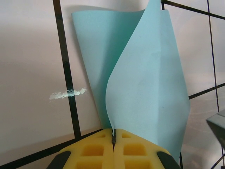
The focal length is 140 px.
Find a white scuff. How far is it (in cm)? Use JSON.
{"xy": [66, 94], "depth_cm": 8.1}
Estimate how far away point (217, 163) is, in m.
0.19
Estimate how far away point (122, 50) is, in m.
0.10
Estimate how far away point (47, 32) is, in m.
0.08
